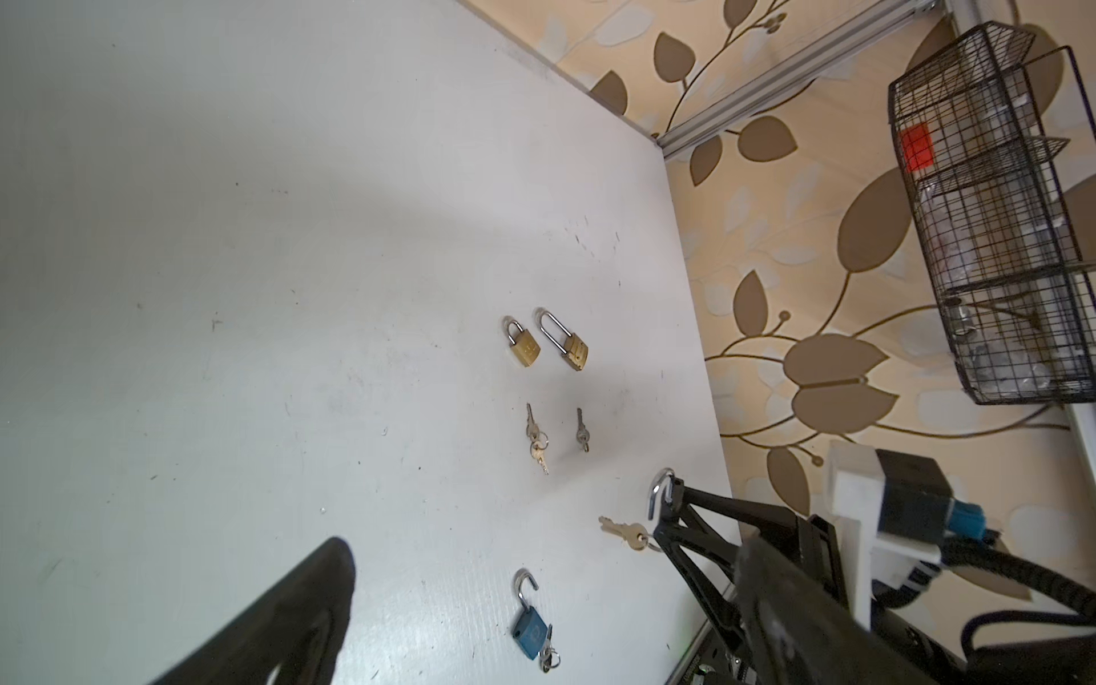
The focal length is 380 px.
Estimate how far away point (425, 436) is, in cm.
27.7
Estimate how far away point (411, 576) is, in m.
0.251
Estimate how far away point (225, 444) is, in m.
0.197
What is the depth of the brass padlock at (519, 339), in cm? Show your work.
Actual size ~ 4.6 cm
Edges: (504, 318), (534, 360)
Size in the image = sqrt((534 - 504)**2 + (360 - 318)**2) = 52 px
Depth = focal length * actual size / size in the image = 380 * 4.6 / 52 = 33.6 cm
